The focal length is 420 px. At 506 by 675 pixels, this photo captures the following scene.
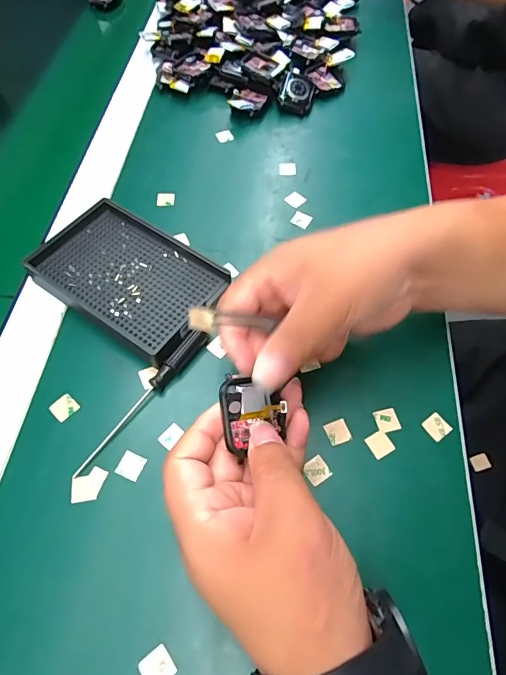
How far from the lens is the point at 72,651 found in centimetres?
23.0

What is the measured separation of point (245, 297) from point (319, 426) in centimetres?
10.4

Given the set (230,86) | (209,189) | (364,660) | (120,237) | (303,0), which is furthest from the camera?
(303,0)

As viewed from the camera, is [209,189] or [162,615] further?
[209,189]

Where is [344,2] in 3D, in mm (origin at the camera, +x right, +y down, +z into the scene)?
(117, -428, 540)

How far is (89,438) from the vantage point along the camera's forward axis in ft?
0.929

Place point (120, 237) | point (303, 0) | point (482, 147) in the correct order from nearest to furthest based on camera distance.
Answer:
point (120, 237)
point (303, 0)
point (482, 147)

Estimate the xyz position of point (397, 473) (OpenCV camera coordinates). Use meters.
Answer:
(0.095, 0.089, 0.276)

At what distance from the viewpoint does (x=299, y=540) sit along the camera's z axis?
17.8cm

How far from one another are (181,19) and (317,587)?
594mm

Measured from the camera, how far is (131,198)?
394 millimetres

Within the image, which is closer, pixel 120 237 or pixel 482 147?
pixel 120 237

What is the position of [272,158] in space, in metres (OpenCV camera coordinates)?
(0.019, -0.180, 0.426)

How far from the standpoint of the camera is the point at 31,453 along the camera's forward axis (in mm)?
274

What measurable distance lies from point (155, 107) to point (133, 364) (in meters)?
0.308

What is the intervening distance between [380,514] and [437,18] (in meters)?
0.849

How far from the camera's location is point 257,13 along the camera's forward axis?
19.06 inches

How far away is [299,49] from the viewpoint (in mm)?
489

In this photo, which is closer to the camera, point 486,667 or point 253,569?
point 253,569

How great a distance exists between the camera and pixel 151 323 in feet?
1.022

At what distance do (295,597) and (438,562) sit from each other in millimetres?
121

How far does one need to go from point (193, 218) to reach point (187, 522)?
0.269 metres

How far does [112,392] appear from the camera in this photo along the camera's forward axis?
11.80 inches
